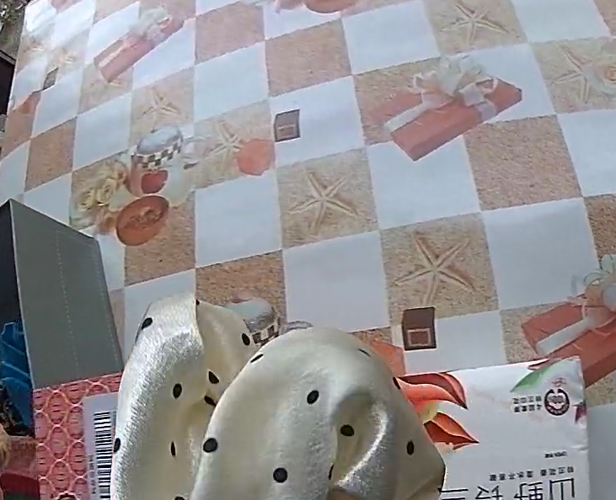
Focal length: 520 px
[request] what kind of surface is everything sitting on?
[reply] a checkered, printed tablecloth
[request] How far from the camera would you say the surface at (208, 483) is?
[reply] About 2.7 in
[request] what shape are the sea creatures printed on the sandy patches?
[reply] five-pointed stars
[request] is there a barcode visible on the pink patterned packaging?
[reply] yes, there is
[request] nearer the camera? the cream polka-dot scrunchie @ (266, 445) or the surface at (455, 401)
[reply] The cream polka-dot scrunchie @ (266, 445)
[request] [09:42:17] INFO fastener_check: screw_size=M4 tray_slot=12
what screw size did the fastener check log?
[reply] M4
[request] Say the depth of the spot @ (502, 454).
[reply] About 8.1 in
